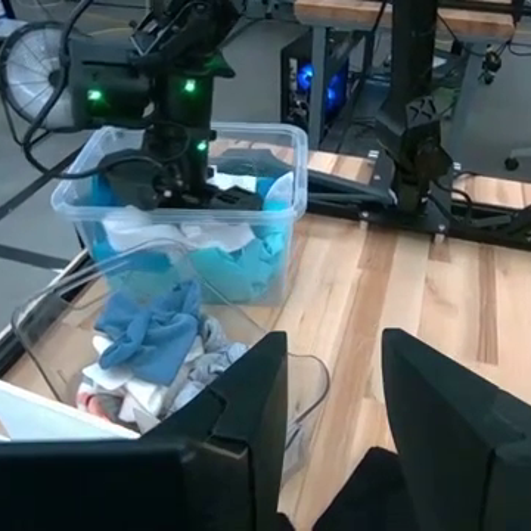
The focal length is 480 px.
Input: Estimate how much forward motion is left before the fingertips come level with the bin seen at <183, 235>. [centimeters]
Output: 39.4 cm.
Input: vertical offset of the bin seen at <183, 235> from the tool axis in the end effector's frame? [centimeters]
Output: Down by 8.4 cm.
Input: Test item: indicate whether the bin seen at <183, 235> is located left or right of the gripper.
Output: Left.
